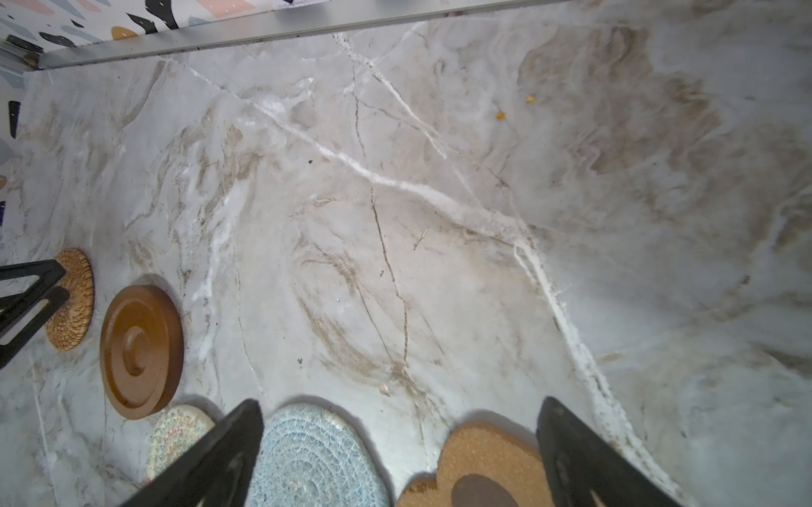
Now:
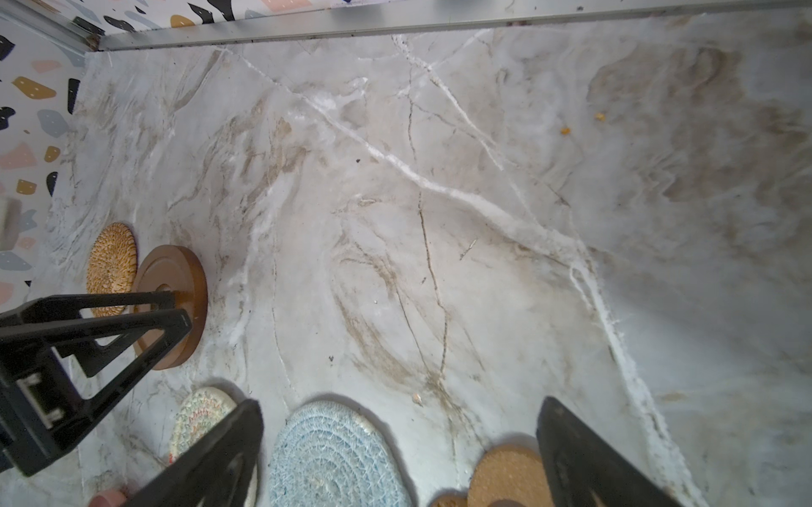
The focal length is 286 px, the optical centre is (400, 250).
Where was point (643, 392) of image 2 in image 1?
[586, 356]
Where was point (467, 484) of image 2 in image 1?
[436, 465]
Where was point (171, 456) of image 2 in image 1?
[149, 480]
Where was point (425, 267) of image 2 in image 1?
[382, 260]
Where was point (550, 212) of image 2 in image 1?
[492, 195]
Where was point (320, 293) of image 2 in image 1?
[284, 297]
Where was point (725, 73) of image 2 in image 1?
[636, 50]
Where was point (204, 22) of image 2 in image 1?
[147, 32]
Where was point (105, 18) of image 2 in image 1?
[41, 34]
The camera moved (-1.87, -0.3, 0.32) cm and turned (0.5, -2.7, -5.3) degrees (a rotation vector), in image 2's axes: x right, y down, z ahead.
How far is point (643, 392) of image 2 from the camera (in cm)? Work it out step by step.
Match in image 1: (586, 356)
Lens distortion: small, but non-square pixels can throw off triangulation
Estimated depth: about 12.5 cm
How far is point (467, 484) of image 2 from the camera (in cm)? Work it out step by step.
Match in image 1: (436, 465)
Lens distortion: small, but non-square pixels can throw off triangulation
Estimated depth: about 15.0 cm
